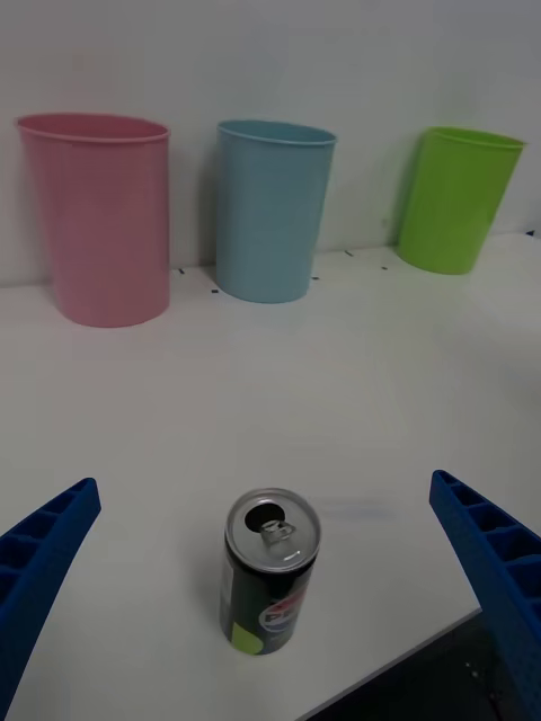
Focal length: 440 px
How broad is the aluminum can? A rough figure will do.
Approximately 2 in.
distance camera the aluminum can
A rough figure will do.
Approximately 9 in.
